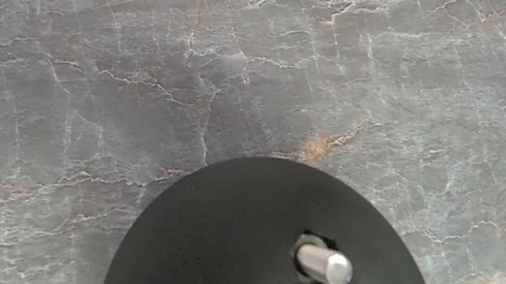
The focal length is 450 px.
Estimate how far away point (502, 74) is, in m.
0.279
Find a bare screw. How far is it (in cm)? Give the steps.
Position in the image: (320, 261)
Opposite edges: (295, 257), (352, 275)
Span in pixels = sqrt((352 - 295)^2 + (275 - 257)^2) = 60 px
True span ≈ 1.5 cm
Distance from the camera = focal length * true span / span in pixels = 450 * 1.5 / 60 = 11.2 cm
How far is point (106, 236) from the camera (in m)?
0.219
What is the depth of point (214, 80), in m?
0.246
